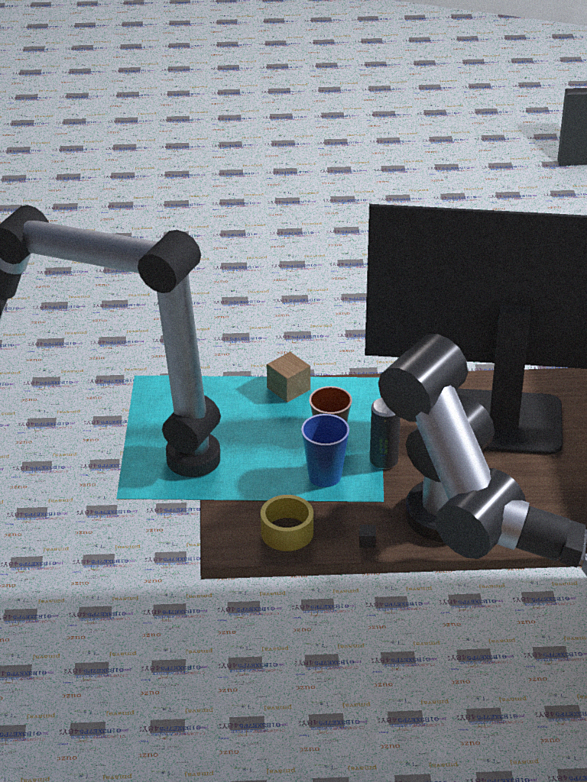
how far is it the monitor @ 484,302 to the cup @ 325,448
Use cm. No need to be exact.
39
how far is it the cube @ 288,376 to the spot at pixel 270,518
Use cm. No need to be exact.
34
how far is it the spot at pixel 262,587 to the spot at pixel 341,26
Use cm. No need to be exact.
264
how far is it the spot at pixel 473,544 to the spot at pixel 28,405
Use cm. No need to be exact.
173
